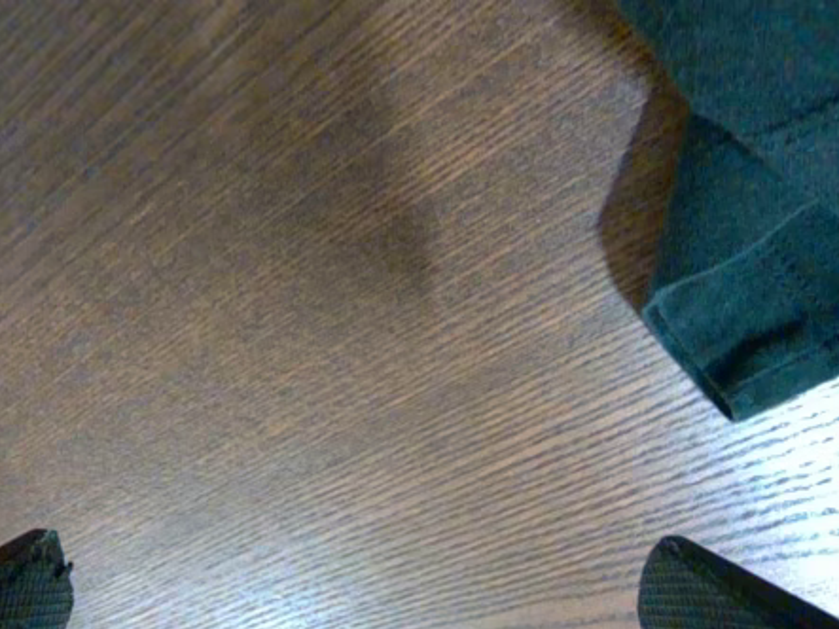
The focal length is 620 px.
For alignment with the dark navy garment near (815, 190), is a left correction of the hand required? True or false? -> False
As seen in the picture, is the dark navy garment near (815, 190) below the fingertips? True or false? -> False
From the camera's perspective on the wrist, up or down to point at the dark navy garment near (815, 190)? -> Up
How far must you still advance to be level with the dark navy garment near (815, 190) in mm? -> 29 mm
